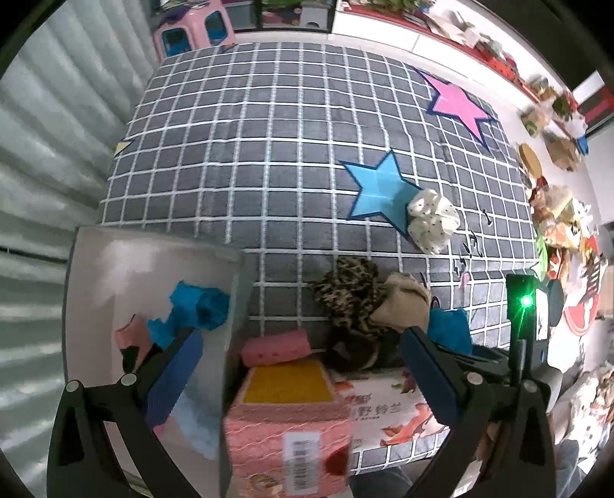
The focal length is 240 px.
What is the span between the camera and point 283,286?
265 mm

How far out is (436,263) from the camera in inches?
11.05

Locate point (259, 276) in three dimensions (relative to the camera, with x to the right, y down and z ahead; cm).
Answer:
(-4.8, 1.7, 26.4)

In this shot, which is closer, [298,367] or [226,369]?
[226,369]

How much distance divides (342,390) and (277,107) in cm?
37.2

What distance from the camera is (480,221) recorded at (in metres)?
0.296

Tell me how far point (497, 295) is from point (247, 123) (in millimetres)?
469

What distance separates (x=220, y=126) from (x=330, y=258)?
24.2 cm

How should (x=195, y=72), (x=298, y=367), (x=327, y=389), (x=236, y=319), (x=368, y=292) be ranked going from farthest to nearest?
1. (x=195, y=72)
2. (x=368, y=292)
3. (x=298, y=367)
4. (x=236, y=319)
5. (x=327, y=389)

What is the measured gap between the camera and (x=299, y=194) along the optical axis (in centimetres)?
28.0

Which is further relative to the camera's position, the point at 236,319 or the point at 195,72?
the point at 195,72

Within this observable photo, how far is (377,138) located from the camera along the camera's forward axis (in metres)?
0.298

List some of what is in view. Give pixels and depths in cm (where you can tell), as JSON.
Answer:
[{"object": "blue cloth", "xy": [200, 310], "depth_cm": 19.7}, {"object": "pink roll", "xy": [274, 346], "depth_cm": 21.8}, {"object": "pink box", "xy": [288, 425], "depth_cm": 10.9}, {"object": "pink stool", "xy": [191, 27]}, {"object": "grey bin", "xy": [96, 276]}]

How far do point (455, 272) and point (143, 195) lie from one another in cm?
44.8

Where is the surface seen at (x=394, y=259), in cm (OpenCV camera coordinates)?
(11.6, -0.2, 27.8)

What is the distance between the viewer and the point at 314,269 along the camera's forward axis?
0.884ft

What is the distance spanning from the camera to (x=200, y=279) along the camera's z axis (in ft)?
0.841

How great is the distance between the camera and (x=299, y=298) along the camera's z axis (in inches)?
10.40
